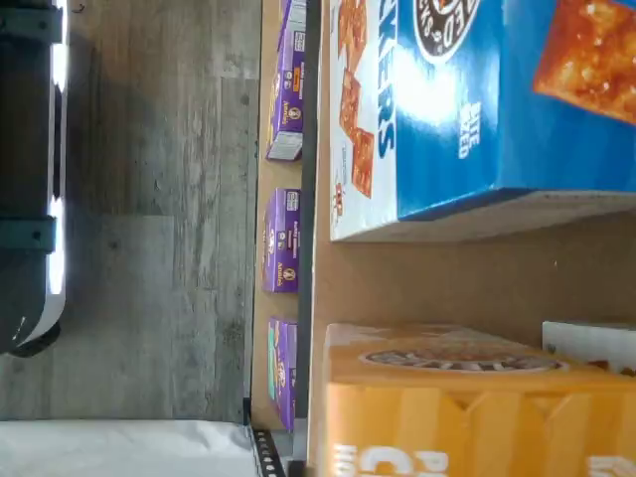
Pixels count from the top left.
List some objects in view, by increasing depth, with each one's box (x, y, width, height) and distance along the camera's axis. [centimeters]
blue cracker box: [329, 0, 307, 241]; 16.2 cm
white box: [543, 321, 93, 55]; 29.0 cm
purple box: [262, 188, 38, 104]; 78.8 cm
purple box: [266, 22, 39, 139]; 79.9 cm
purple box: [268, 317, 29, 114]; 81.3 cm
white cloth: [0, 421, 257, 56]; 94.1 cm

